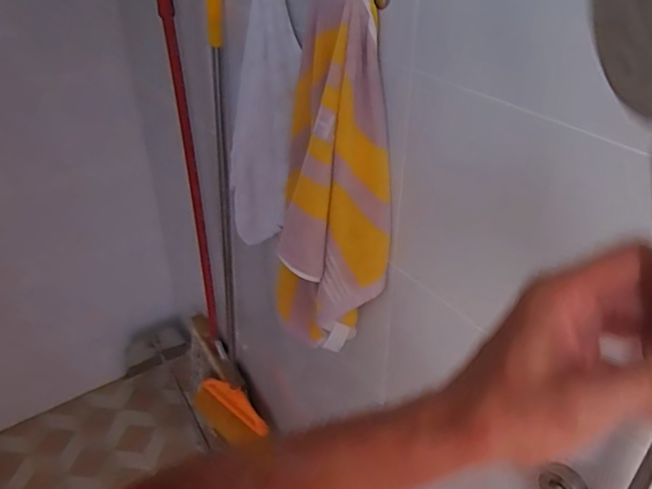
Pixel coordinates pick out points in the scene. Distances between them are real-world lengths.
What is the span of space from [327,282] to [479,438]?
530mm

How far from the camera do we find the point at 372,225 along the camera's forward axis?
0.75 metres

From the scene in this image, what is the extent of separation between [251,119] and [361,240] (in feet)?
0.85

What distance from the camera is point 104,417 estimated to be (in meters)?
1.93

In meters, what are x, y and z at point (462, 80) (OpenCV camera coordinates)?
(0.156, -0.187, 0.568)

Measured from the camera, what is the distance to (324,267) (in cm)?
75.3

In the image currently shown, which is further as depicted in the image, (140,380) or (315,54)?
(140,380)

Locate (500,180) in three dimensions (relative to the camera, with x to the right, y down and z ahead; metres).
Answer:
(0.209, -0.077, 0.599)

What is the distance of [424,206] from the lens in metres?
0.70

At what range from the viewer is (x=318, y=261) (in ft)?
2.45

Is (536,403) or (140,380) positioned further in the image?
(140,380)

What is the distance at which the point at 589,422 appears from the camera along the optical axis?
0.22 m

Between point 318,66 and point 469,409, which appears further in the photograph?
point 318,66

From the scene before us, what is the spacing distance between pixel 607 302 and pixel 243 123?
0.68 metres

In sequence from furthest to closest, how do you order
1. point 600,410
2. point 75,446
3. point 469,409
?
point 75,446 > point 469,409 > point 600,410

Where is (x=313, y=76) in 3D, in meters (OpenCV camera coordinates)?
(-0.016, -0.223, 0.674)

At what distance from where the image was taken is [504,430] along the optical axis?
0.778 feet

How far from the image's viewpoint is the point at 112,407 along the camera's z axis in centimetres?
192.9

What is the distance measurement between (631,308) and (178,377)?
1.91 m

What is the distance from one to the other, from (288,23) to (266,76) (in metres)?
0.08

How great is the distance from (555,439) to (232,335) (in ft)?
4.20

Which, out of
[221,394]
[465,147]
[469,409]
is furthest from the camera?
[221,394]

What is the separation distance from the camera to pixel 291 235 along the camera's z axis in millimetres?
746
